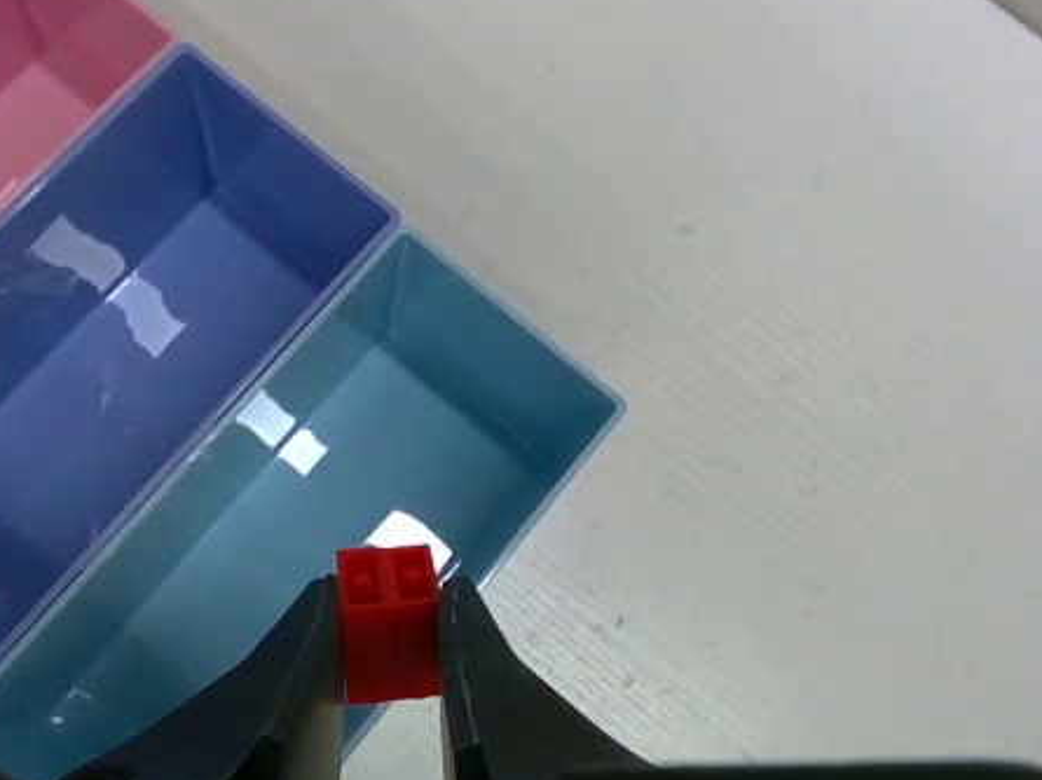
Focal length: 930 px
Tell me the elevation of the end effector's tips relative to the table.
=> 0.137 meters
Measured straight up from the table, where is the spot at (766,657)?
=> 0.000 meters
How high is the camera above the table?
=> 0.287 meters
